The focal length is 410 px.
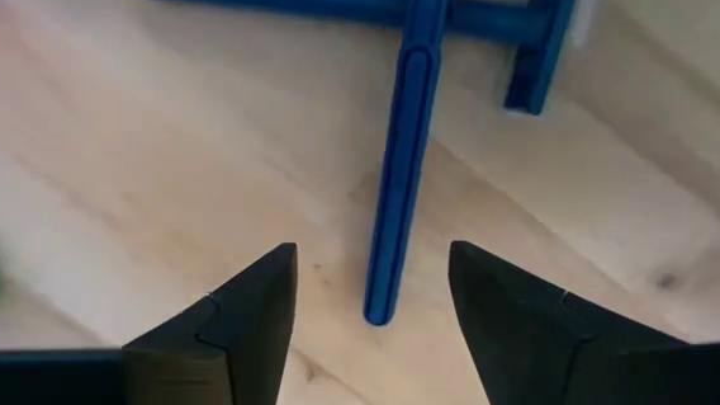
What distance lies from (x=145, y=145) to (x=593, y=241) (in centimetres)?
14.0

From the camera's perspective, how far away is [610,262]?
0.127m

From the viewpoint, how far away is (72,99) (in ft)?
0.401

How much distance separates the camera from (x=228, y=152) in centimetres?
12.5

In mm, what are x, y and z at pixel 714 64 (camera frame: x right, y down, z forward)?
(90, -35, 107)

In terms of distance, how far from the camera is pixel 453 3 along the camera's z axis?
0.333 ft

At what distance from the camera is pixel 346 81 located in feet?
0.378

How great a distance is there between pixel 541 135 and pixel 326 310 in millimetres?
86

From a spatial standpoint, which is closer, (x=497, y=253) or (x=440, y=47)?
(x=440, y=47)

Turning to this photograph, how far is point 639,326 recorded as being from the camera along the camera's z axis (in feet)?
0.214

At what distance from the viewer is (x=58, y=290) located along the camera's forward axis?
146mm

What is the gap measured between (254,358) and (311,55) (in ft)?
0.264

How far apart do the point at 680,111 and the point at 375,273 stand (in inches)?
3.66

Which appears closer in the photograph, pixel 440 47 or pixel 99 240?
pixel 440 47

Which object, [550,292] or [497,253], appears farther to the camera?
[497,253]

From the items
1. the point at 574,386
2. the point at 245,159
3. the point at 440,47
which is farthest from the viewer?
the point at 245,159

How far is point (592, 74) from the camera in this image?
0.361 ft

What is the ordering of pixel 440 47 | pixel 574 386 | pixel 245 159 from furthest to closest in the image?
pixel 245 159 > pixel 440 47 > pixel 574 386

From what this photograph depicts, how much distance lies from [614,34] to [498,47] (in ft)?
0.094

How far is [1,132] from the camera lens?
0.128 metres

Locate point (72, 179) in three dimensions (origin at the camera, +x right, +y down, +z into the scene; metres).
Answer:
(-0.095, -0.008, 0.131)

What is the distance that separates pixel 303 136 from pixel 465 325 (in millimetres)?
68

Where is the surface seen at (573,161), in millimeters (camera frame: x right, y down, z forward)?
(60, -11, 118)
